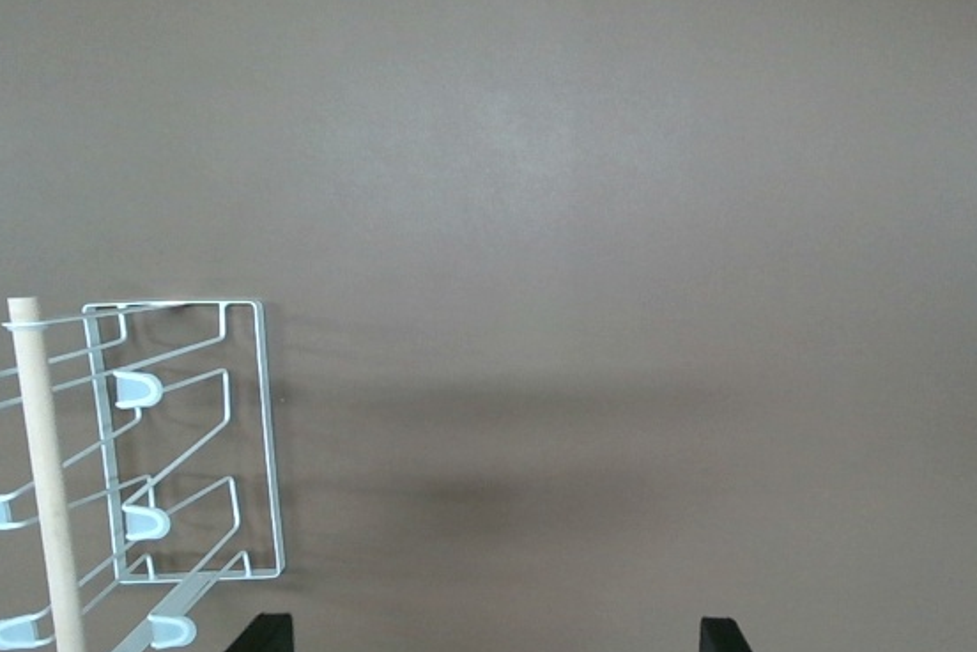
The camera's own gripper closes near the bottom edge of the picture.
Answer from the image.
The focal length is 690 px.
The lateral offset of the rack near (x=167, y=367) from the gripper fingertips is 0.27 m left.
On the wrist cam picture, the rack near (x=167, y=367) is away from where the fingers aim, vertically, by 0.03 m up.
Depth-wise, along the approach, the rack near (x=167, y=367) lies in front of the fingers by 0.34 m.
